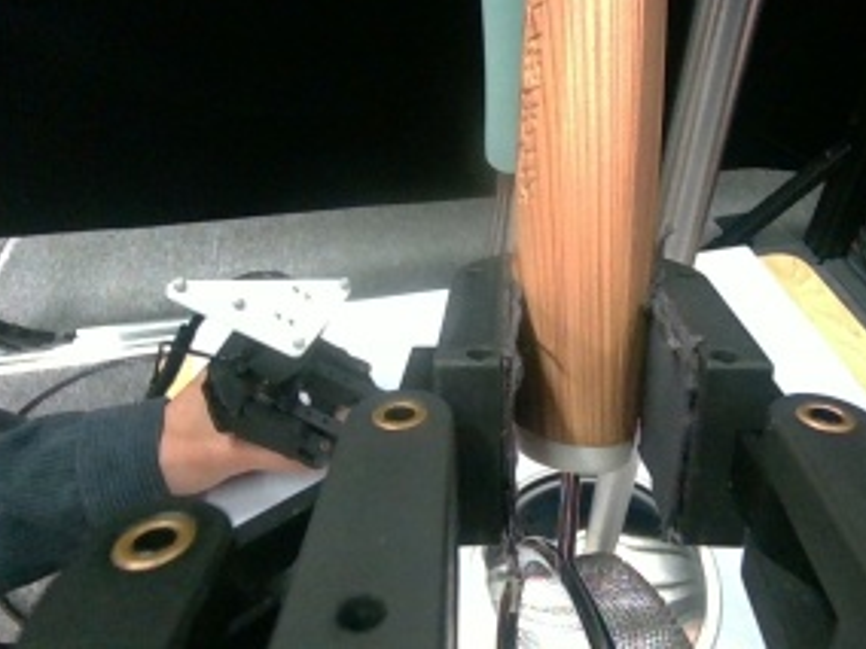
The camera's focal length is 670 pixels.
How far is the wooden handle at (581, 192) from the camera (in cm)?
9.6
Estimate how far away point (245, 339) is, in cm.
37.2
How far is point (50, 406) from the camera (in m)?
1.217
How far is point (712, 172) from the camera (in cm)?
19.9
